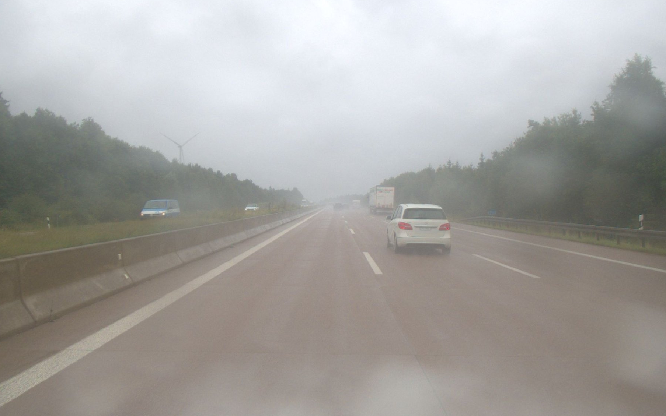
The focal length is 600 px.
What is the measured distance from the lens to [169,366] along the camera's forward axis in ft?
18.3

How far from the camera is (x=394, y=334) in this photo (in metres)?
6.88

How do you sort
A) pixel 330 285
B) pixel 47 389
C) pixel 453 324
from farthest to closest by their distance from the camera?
pixel 330 285
pixel 453 324
pixel 47 389

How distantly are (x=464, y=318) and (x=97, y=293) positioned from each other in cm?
556

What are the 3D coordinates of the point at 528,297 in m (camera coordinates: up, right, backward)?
(-1.40, 3.21, -9.75)

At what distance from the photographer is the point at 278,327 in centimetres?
745

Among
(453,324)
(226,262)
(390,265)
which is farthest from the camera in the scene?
(390,265)

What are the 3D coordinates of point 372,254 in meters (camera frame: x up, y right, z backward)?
(-1.35, 1.20, -18.22)

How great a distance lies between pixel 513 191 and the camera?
157 feet

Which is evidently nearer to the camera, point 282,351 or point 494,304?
point 282,351

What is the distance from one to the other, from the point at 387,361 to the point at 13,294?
14.6 ft

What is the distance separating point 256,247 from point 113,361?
14.5m

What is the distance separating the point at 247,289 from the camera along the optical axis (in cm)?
1059

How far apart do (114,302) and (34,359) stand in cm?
341

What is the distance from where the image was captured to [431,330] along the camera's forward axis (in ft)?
23.6

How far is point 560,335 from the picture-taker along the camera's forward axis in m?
7.02

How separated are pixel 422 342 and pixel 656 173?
152 ft

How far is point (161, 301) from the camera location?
9.08 m

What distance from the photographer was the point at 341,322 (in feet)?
25.1

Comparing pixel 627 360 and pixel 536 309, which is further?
pixel 536 309

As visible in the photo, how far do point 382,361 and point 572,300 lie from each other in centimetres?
503

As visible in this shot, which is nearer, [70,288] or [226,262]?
[70,288]

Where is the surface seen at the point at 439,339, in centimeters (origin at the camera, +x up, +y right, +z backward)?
(-148, 125, -698)
